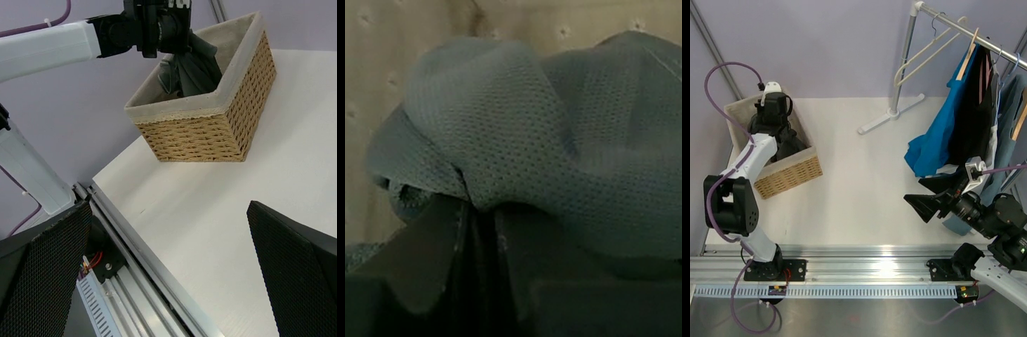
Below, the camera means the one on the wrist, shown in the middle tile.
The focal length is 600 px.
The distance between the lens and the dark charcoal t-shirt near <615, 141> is 5.2 inches.
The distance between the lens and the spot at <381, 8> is 11.1 inches.
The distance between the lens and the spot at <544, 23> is 15.1 inches.
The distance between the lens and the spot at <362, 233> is 10.4 inches.
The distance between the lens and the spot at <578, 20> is 14.8 inches.
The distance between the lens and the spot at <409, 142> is 4.8 inches.
